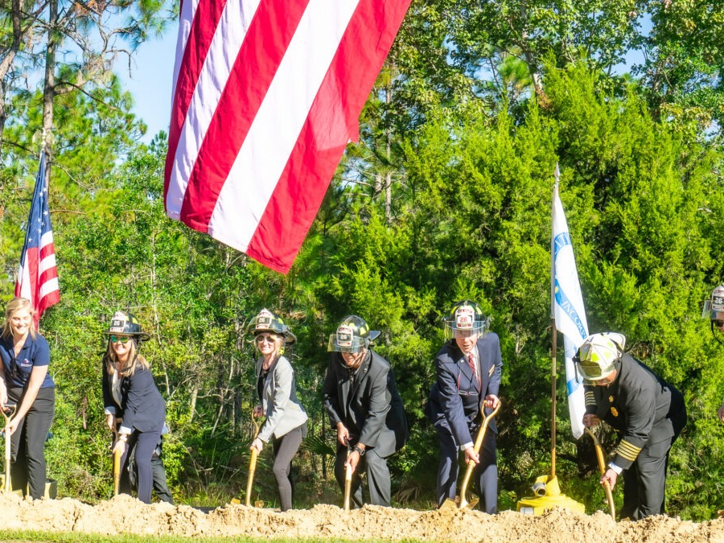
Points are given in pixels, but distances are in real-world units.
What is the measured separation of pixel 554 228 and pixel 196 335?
396 inches

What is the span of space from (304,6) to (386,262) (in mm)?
14813

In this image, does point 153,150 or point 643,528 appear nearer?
point 643,528

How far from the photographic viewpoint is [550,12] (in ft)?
105

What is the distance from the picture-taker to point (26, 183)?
2218 inches

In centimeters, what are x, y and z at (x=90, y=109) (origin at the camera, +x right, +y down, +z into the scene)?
(-847, -507, 5587)

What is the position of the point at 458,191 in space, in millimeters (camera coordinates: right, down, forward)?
(1264, -1039, 23445)

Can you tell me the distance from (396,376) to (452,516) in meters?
10.3

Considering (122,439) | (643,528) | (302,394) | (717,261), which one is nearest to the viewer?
(643,528)

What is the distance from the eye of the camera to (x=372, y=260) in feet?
78.6

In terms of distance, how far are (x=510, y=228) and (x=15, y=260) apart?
26404 millimetres

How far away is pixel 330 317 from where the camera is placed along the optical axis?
24.6 m

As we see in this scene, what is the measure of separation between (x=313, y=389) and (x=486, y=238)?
29.0 feet

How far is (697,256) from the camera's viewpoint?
22365mm

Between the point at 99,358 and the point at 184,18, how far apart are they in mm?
14555

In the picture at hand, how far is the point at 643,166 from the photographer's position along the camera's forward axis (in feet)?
76.3

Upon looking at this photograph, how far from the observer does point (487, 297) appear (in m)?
23.0

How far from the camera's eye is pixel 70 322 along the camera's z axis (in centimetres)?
2405

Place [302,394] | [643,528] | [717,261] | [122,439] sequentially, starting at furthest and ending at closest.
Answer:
[302,394]
[717,261]
[122,439]
[643,528]

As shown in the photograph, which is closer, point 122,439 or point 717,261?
point 122,439

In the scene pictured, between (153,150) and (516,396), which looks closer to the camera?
(516,396)

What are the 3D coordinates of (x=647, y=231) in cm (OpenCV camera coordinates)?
(355, -50, 2239)

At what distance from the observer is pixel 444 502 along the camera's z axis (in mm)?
14630
